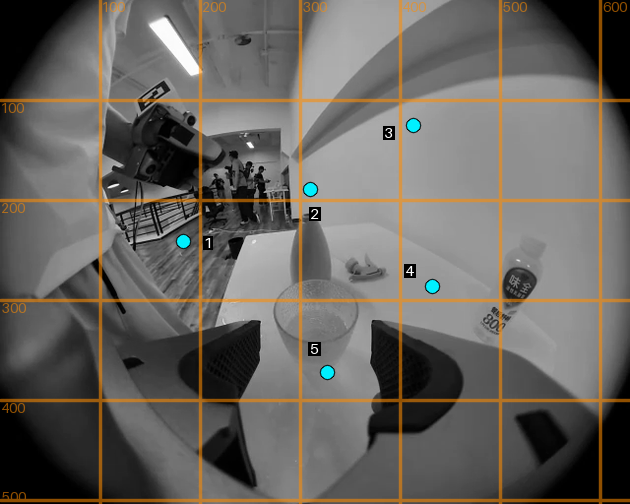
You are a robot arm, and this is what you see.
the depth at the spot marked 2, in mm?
Relative to the camera, the spot marked 2 sits at a depth of 2136 mm.

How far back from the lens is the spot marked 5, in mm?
The z-distance from the camera to the spot marked 5 is 157 mm.

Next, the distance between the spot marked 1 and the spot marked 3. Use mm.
The 3D distance between the spot marked 1 and the spot marked 3 comes to 3792 mm.

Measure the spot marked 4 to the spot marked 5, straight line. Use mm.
The vector from the spot marked 4 to the spot marked 5 has a length of 287 mm.

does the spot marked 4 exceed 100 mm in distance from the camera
yes

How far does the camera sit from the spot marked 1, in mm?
The spot marked 1 is at a depth of 2562 mm.

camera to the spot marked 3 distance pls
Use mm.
The picture puts the spot marked 3 at a depth of 406 mm.

